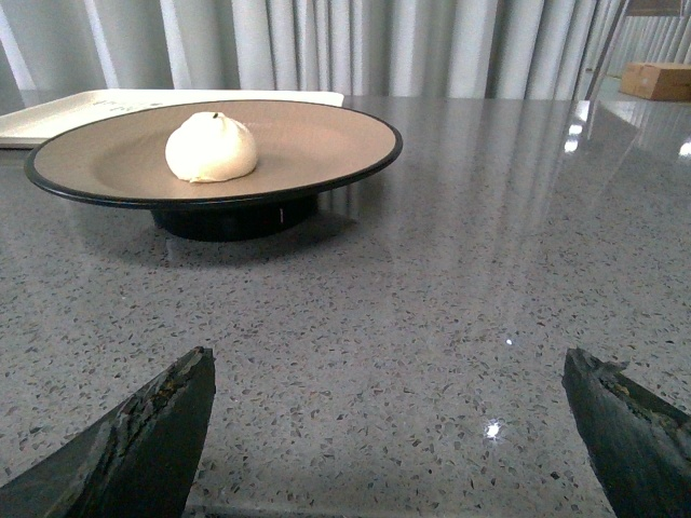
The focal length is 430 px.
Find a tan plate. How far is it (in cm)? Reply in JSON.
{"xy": [317, 148], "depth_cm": 32.8}
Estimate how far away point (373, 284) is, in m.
0.22
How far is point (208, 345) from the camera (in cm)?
17.9
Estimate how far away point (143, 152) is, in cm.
31.0
